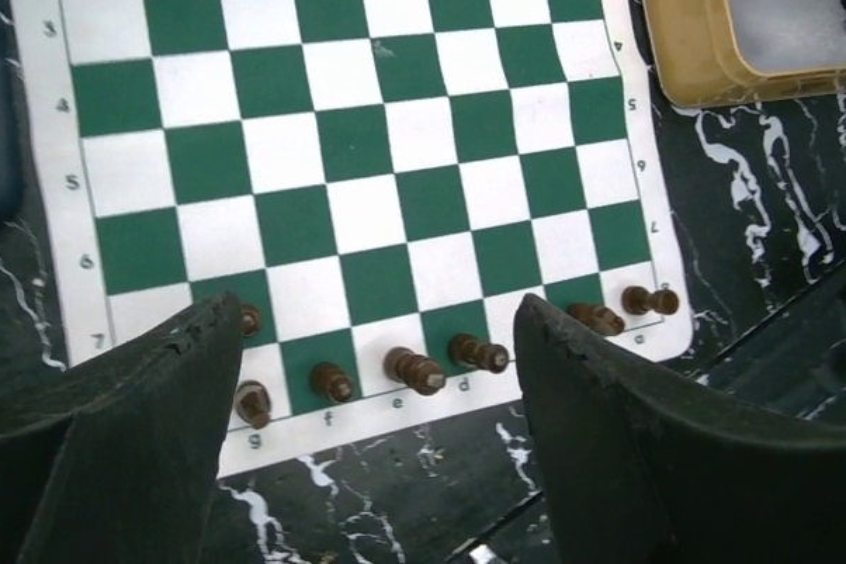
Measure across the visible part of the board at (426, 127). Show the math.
True size ≈ 33.4 cm
Endpoints: (44, 195), (649, 89)
Apparent size = √((649 - 44)² + (195 - 89)²) = 614 px
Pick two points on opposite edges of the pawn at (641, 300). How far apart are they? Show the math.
True size ≈ 3.1 cm
Endpoints: (621, 300), (679, 300)
Apparent size = 679 - 621 = 58 px
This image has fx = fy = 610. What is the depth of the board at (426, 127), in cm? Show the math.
Depth = focal length × true size / apparent size = 610 × 33.4 / 614 = 33.2 cm
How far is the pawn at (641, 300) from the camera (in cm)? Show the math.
Depth = focal length × true size / apparent size = 610 × 3.1 / 58 = 32.6 cm
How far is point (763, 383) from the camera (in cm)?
37.7
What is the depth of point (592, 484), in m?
0.091
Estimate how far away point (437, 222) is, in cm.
32.4
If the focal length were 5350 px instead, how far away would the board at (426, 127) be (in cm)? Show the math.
Depth = focal length × true size / apparent size = 5350 × 33.4 / 614 = 291.0 cm
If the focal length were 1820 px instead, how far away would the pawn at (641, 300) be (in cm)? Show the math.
Depth = focal length × true size / apparent size = 1820 × 3.1 / 58 = 97.3 cm
